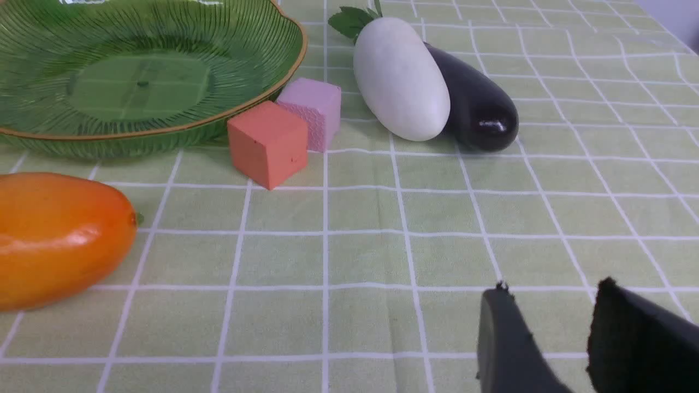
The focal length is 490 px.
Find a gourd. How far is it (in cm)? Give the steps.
Position in the image: (69, 217)
Edge pixels: (70, 176), (70, 296)
Apparent span = 296 - 176 = 120 px
Actual span ≈ 5.7 cm
Depth = focal length · actual span / apparent span = 490 · 5.7 / 120 = 23.3 cm
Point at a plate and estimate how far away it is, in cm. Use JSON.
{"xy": [132, 72], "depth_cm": 40.1}
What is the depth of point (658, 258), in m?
0.297
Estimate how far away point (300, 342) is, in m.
0.238
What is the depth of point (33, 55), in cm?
38.9
